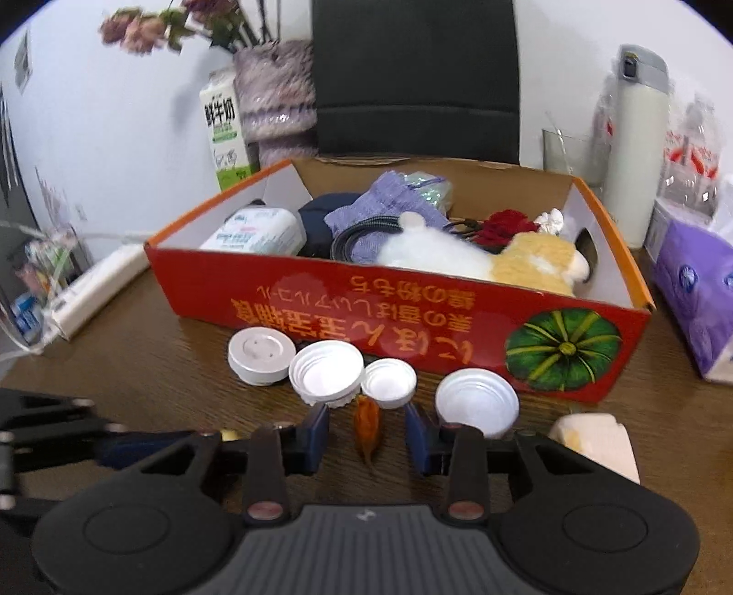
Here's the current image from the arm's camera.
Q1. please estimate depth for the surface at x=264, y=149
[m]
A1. 0.432 metres

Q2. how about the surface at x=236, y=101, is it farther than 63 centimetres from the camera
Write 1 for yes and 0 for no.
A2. 0

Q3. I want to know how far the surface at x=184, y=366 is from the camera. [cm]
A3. 21.2 centimetres

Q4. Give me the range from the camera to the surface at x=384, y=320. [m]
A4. 0.172 metres

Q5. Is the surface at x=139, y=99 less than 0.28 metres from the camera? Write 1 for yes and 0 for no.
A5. 0

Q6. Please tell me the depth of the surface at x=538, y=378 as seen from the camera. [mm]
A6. 161 millimetres

